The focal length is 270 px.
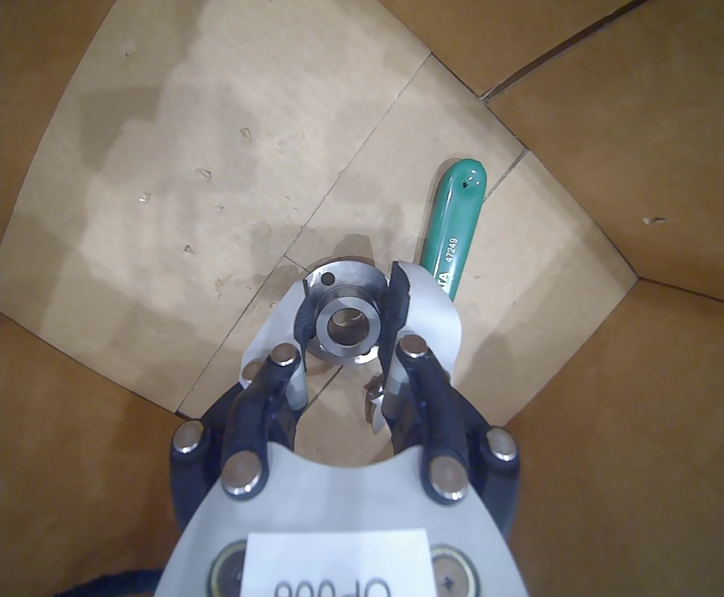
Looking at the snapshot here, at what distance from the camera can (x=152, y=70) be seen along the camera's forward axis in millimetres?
96

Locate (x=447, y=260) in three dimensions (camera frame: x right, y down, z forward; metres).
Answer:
(0.043, -0.012, 0.119)

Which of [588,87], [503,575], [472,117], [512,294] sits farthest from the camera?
[512,294]

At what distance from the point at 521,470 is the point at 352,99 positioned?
0.198 m

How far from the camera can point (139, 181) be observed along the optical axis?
10.7cm

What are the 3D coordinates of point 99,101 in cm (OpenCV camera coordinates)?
(-9.7, -7.3, 9.7)

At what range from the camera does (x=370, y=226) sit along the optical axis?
11.9cm

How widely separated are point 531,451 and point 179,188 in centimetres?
21.7

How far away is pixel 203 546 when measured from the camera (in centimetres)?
5.0

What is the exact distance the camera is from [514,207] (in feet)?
0.396

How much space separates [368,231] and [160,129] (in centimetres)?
9.2

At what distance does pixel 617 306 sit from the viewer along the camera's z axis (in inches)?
5.86

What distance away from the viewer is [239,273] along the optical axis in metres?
0.121

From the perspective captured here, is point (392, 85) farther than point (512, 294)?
No

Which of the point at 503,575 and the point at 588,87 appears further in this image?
the point at 588,87

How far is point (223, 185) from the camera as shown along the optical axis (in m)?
0.110

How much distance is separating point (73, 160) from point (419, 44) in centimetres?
14.6

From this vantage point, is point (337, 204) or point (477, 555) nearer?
point (477, 555)

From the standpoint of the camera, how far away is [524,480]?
0.438 feet

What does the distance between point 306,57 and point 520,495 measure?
222 millimetres

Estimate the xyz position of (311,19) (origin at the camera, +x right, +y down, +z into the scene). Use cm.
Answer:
(-1.4, -10.1, 9.5)

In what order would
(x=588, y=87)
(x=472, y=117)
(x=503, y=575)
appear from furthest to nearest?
(x=472, y=117)
(x=588, y=87)
(x=503, y=575)

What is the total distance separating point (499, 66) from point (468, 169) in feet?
0.134
